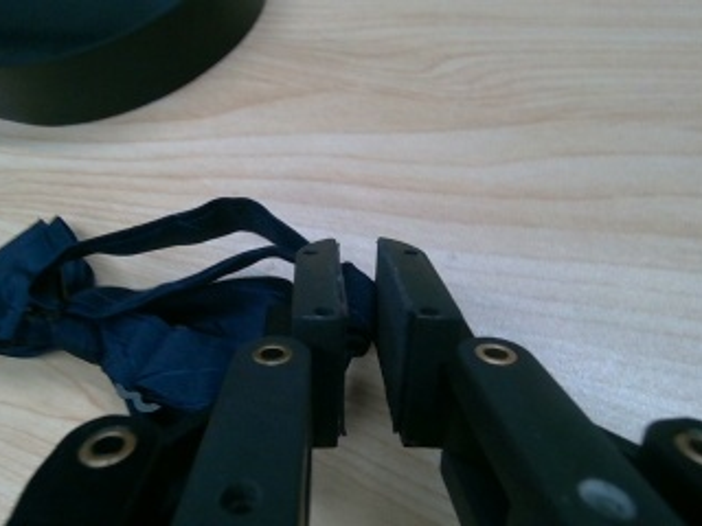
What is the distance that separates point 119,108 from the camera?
0.188 metres

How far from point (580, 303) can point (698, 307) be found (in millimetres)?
27

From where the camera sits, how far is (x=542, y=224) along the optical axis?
140 mm

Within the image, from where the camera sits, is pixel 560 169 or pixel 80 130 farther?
pixel 80 130

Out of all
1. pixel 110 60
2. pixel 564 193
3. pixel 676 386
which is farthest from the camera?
pixel 110 60

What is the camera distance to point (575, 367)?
11.8cm

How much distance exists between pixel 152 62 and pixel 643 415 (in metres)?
0.193

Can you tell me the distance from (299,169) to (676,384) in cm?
12.0

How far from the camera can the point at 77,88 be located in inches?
6.93

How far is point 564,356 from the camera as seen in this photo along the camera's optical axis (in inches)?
4.73

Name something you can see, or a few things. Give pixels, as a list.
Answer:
- bow tie (106, 323)

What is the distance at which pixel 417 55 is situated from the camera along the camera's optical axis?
0.185 meters

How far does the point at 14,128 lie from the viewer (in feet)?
0.644

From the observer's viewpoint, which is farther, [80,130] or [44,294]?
[80,130]

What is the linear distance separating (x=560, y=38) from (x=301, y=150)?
0.342ft

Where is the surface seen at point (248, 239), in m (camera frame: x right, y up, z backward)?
(-0.032, 0.007, -0.148)

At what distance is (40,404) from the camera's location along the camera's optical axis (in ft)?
0.424

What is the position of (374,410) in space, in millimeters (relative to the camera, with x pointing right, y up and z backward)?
(5, -37, -119)
